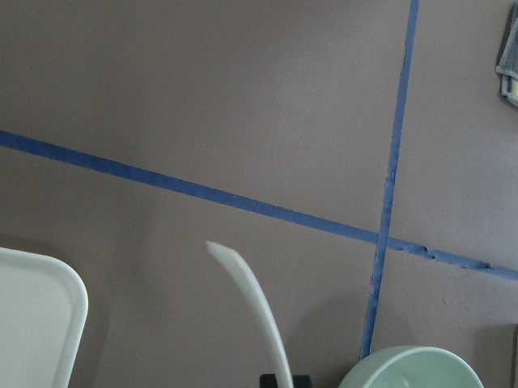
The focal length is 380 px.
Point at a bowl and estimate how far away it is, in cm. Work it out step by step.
Pixel: (405, 367)
Edges: (354, 366), (469, 366)
Span in the image = 469 - 354 = 115 px
Actual span ≈ 8.7 cm
Distance from the camera = focal length · actual span / span in the image = 380 · 8.7 / 115 = 28.7 cm
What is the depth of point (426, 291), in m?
0.346
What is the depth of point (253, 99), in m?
0.306
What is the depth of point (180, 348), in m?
0.268
